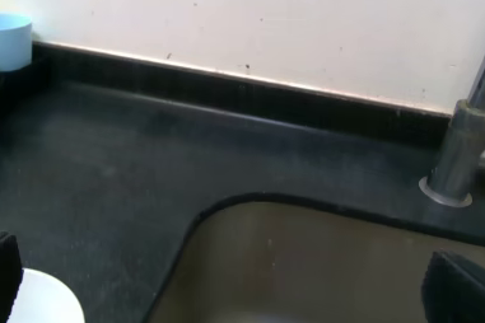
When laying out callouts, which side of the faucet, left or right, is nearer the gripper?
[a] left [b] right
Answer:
a
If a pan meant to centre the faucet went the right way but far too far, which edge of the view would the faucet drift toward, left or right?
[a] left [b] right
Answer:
a
